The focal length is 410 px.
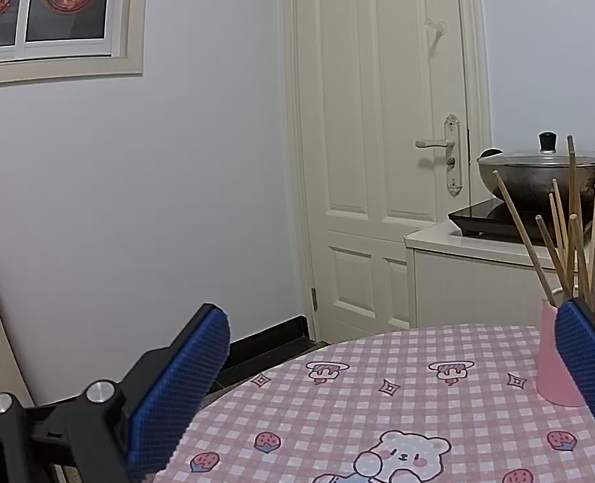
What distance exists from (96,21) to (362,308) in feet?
5.331

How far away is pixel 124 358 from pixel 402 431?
1.478m

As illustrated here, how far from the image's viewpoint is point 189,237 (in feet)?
5.475

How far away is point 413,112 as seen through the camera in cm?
128.4

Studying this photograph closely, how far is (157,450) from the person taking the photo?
0.081 meters

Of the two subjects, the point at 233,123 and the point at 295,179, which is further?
the point at 295,179

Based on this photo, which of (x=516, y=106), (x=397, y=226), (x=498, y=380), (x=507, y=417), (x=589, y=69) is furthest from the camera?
(x=397, y=226)

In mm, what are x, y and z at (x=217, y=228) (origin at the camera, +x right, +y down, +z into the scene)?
(-341, -49, 1739)

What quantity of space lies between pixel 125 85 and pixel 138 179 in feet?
1.183

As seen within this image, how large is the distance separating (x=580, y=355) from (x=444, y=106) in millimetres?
1247

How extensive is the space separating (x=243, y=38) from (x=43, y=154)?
0.979 metres

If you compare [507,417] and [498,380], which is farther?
[498,380]

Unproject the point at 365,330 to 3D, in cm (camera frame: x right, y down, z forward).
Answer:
(28.0, 38.7, 174.1)

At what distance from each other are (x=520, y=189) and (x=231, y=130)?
4.219 ft

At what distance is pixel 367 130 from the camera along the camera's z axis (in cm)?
146.7

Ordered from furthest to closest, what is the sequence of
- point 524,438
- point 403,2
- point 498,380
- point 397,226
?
1. point 397,226
2. point 403,2
3. point 498,380
4. point 524,438

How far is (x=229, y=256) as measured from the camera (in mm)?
1788

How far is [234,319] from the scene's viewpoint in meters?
1.843

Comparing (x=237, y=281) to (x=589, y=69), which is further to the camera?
(x=237, y=281)

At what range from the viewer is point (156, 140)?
4.998 ft

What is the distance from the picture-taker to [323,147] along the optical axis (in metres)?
1.686

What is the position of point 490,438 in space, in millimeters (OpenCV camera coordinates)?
(165, 191, 322)

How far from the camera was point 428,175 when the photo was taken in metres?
1.294
